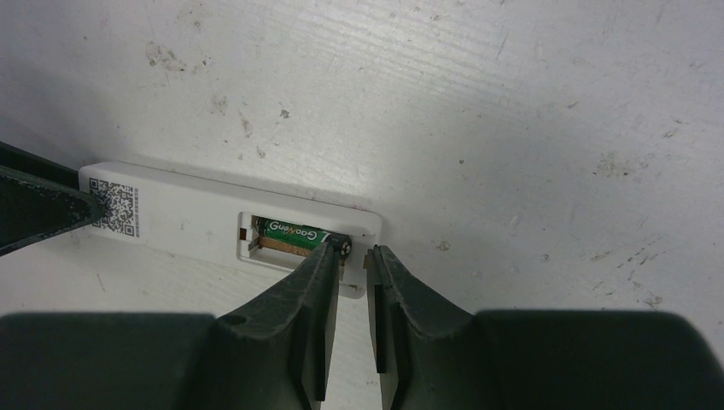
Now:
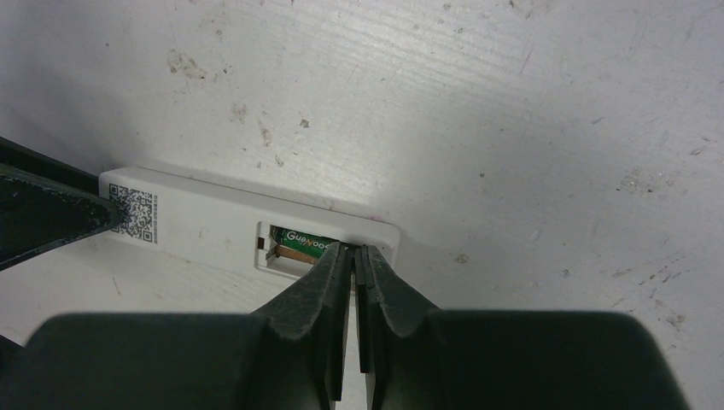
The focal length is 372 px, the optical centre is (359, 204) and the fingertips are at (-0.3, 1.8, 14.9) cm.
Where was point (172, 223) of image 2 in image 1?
[154, 216]
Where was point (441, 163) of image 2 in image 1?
[421, 151]
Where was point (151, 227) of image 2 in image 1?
[132, 221]
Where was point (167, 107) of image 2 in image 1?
[147, 100]
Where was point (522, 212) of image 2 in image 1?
[502, 198]
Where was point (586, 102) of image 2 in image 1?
[561, 87]
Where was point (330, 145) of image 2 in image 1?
[311, 135]
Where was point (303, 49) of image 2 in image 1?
[281, 39]
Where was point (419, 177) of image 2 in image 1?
[400, 165]
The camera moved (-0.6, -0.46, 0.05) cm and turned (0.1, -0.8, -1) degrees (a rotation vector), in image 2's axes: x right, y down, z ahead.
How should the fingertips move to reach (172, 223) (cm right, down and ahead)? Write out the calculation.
Match in image 1: (154, 216)
Lens distortion: small, but the shift is too small to rely on once the turn is undone
Depth by eye ~ 17.4 cm
Right of the camera = (x - centre x) * depth / focal length = (172 - 359) * 17.4 / 372 = -8.7 cm
Down from the camera = (y - centre y) * depth / focal length = (223 - 204) * 17.4 / 372 = 0.9 cm
Offset = (right, down, depth) - fingertips = (-8.7, 0.9, 17.4) - (-0.3, 1.8, 14.9) = (-8.4, -0.9, 2.5) cm
Between the fingers? no
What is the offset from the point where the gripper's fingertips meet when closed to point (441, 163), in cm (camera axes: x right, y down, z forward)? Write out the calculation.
Match in image 1: (421, 151)
Lens distortion: small
Corrected for the turn = (421, 151) rotated by (-0.1, 0.8, 1) degrees = (427, 153)
Parallax in x = 427 - 441 = -14 px
Pixels from centre = 427 - 359 = 68 px
Depth = (focal length * move right - pixels from centre * move ahead) / parallax = (372 * (-0.6) - 68 * 0.05) / (-14) = (-223.2 - 3.4) / (-14) = -226.6 / (-14) = 16.2 cm
Right of the camera = (x - centre x) * depth / focal length = (441 - 359) * 16.2 / 372 = 3.6 cm
Down from the camera = (y - centre y) * depth / focal length = (163 - 204) * 16.2 / 372 = -1.8 cm
Offset = (right, down, depth) - fingertips = (3.6, -1.8, 16.2) - (-0.3, 1.8, 14.9) = (3.9, -3.6, 1.3) cm
Between the fingers? no
